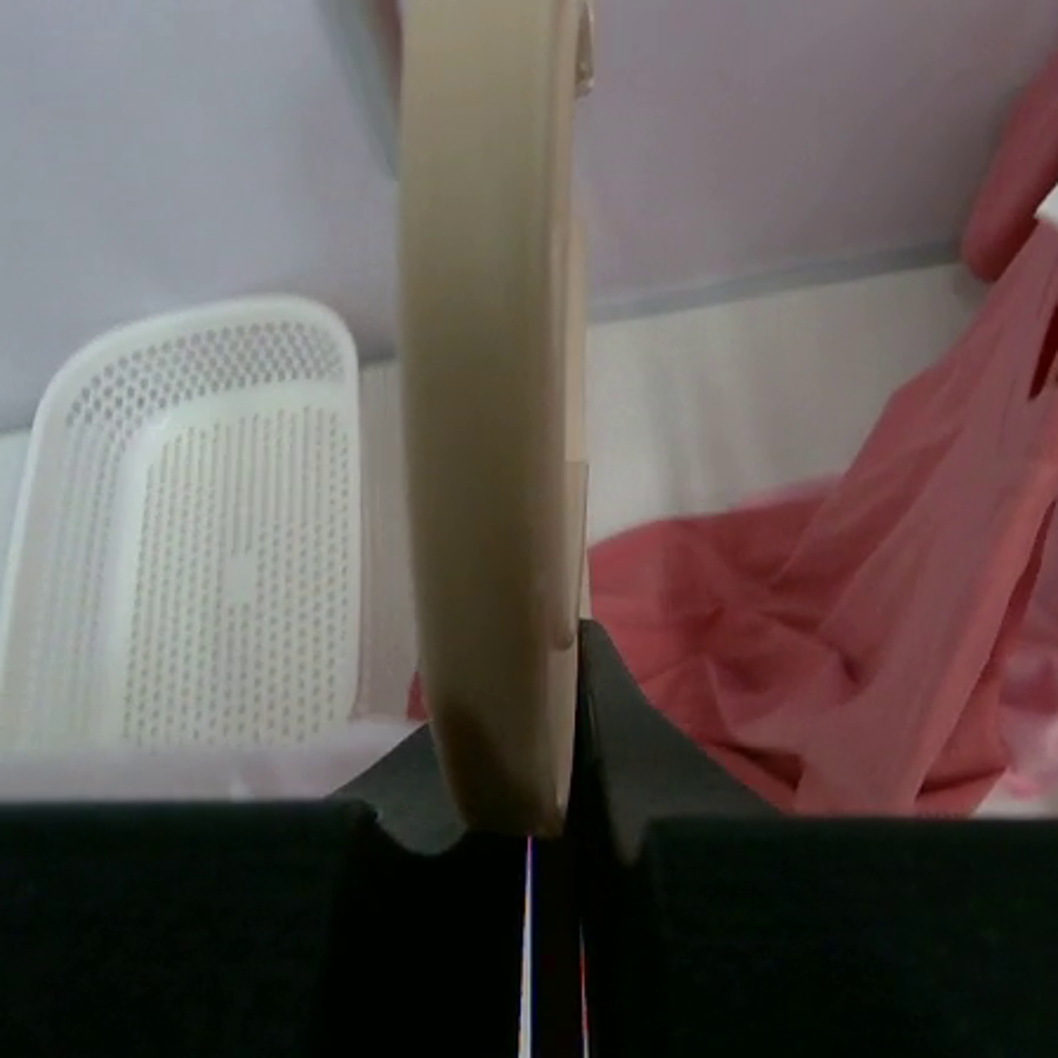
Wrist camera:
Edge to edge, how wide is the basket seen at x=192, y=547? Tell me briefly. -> The basket seen at x=192, y=547 has a width of 0.227 m.
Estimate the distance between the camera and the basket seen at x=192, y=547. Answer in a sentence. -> In this image, the depth of the basket seen at x=192, y=547 is roughly 0.678 m.
